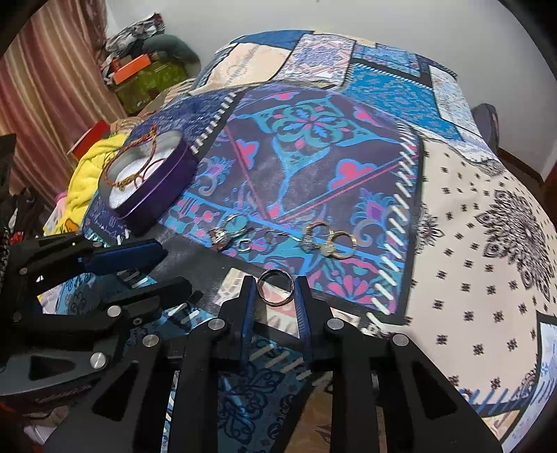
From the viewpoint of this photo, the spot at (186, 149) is 169 mm away.
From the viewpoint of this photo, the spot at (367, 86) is 367 mm away.
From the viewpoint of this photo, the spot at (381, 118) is 182 mm away.
